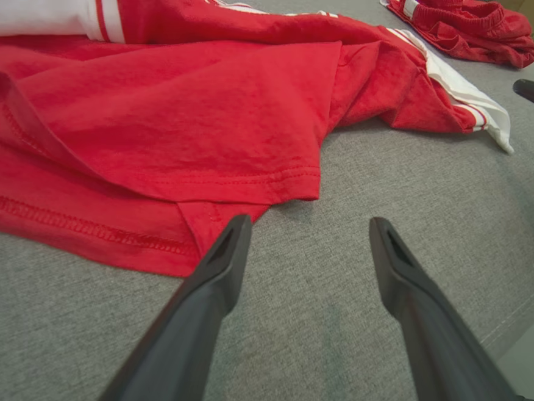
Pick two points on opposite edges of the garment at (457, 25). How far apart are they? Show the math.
Real size: about 15.4 cm
Edges: (398, 16), (531, 38)
Apparent size = sqrt((531 - 398)^2 + (38 - 16)^2) = 135 px
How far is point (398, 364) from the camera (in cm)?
13.8
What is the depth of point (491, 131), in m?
0.24
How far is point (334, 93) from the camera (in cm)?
18.3
